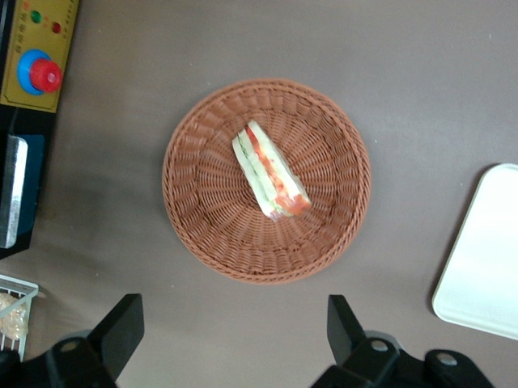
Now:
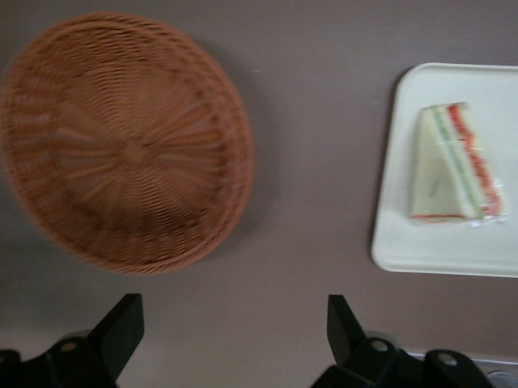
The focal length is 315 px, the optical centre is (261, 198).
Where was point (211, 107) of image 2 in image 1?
[337, 160]
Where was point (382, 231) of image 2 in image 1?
[443, 286]
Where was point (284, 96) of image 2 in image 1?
[392, 164]
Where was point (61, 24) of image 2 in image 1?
[253, 81]
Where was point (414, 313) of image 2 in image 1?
hidden
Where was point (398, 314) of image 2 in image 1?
hidden
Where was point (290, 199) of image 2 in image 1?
[374, 244]
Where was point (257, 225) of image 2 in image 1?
[342, 260]
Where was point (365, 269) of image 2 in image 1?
[421, 315]
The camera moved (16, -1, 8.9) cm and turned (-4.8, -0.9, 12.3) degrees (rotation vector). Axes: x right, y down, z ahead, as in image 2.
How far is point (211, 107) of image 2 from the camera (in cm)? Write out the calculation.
Same point in image 1: (337, 160)
Lens distortion: small
With the camera's turn undone = (337, 160) rotated by (4.8, 0.9, -12.3) degrees = (331, 117)
Parallax in x = 331 − 211 = 120 px
Pixels from centre = 331 − 261 = 70 px
Depth = (focal length × move right − pixels from centre × move ahead) / parallax = (315 × 16 − 70 × 8.9) / 120 = (5040 − 623) / 120 = 4417 / 120 = 36.8 cm
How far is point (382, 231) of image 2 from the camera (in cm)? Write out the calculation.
Same point in image 1: (443, 286)
Lens distortion: small
With the camera's turn undone = (443, 286) rotated by (4.8, 0.9, -12.3) degrees = (459, 218)
Parallax in x = 459 − 382 = 77 px
Pixels from centre = 459 − 261 = 198 px
Depth = (focal length × move right − pixels from centre × move ahead) / parallax = (315 × 16 − 198 × 8.9) / 77 = (5040 − 1762.2) / 77 = 3277.8 / 77 = 42.6 cm
